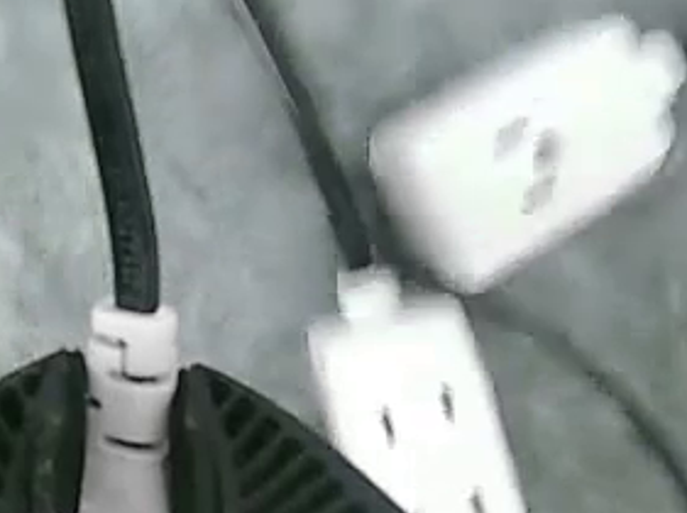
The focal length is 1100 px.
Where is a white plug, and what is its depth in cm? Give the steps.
Position in the image: (504, 164)
Endpoints: (400, 224), (684, 70)
Span in the image = √((684 - 400)² + (224 - 70)²) = 323 px
True span ≈ 5.8 cm
Distance = focal length · true span / span in the image = 1100 · 5.8 / 323 = 19.8 cm
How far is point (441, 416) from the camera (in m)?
0.209
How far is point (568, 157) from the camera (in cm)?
19.9
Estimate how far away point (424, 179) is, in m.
0.197
